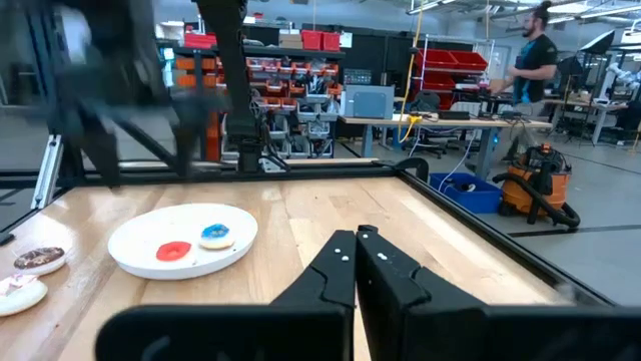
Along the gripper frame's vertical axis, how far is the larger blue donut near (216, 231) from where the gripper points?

You'd move 171 millimeters down.

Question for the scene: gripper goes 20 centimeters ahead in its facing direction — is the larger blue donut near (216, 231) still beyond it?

Yes.

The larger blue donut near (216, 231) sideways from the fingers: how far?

159 millimeters left, more or less.

